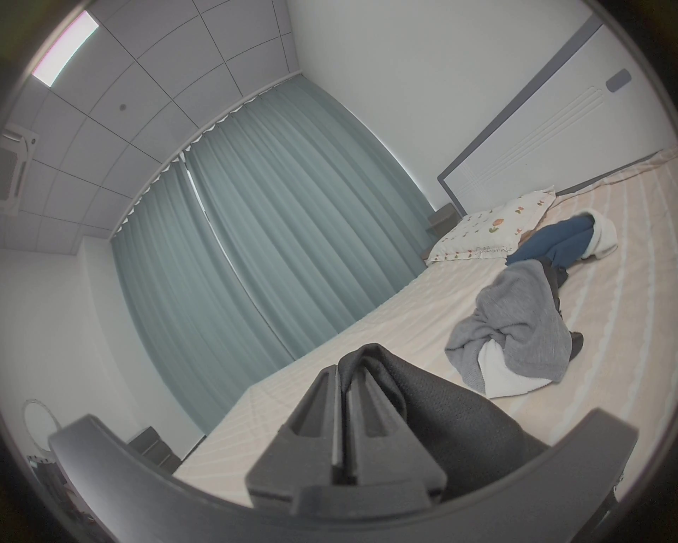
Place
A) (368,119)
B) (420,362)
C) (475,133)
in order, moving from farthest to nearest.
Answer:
1. (368,119)
2. (475,133)
3. (420,362)

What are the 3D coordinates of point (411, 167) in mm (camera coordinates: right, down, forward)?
(616, -866, 1340)

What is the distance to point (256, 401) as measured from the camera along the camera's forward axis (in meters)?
0.772

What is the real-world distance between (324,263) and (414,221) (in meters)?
0.832

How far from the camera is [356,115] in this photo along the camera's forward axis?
1418 mm

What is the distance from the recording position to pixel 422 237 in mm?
1440

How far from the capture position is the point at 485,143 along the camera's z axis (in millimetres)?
634

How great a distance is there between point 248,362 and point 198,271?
926mm

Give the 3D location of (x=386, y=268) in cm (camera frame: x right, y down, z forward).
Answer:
(38.2, -2.5, 142.0)

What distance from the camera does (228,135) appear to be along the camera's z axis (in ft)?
4.789

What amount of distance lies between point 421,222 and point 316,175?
98.0 centimetres

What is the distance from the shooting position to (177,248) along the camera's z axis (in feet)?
4.659

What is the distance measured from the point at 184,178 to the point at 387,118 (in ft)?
6.738

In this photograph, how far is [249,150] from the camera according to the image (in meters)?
1.449

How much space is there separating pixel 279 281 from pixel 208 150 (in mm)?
1634

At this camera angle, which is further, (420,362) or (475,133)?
(475,133)

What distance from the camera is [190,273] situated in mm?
1412

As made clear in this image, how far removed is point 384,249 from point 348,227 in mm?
336

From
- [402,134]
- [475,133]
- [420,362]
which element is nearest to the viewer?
[420,362]

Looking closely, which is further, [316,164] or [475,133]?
[316,164]

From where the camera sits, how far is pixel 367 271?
1.417 metres

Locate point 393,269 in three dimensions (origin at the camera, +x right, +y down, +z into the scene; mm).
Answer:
(437, -14, 1420)
